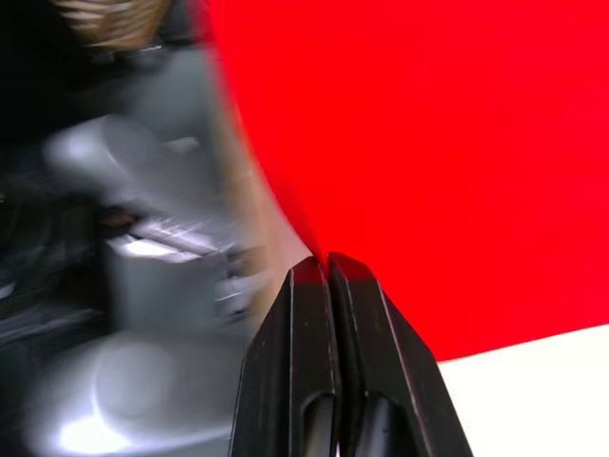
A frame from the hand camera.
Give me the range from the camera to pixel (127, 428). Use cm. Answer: 25.4
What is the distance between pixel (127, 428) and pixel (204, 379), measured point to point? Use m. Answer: 0.071
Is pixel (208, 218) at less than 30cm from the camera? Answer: no
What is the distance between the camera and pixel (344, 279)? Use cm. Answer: 7.4
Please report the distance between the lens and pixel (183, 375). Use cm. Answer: 30.0
